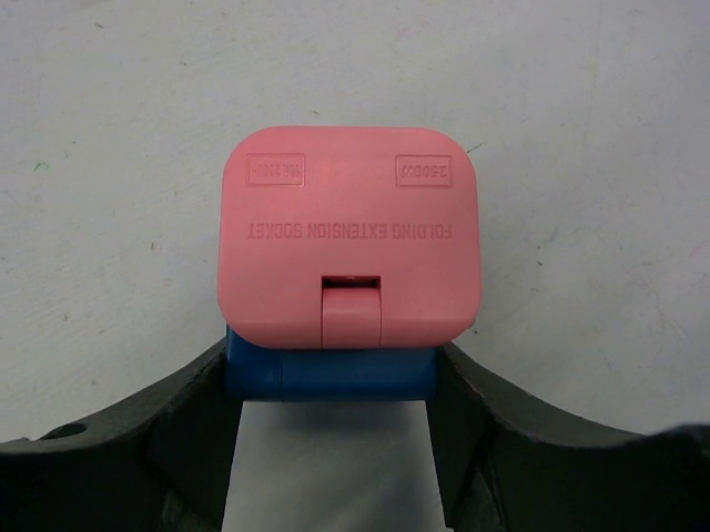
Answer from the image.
distance the plug at (x=334, y=376) to pixel (x=333, y=53): 7 inches
pixel (x=81, y=151) to pixel (x=298, y=118) dist: 4 inches
distance from camera to the plug at (x=334, y=376): 5 inches
pixel (x=426, y=62) z-depth: 9 inches
